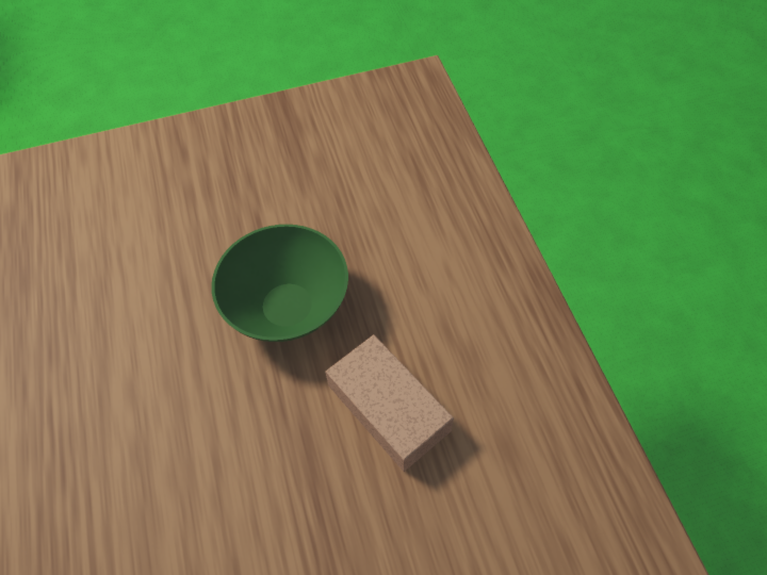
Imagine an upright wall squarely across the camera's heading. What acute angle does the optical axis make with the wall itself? 31 deg.
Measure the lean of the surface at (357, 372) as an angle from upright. 90 deg.
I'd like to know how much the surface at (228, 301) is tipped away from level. 56 deg.
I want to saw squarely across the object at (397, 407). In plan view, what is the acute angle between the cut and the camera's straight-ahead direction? 50 deg.
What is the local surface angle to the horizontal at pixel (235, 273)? 54 deg.
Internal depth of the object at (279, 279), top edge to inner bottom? 4 centimeters.
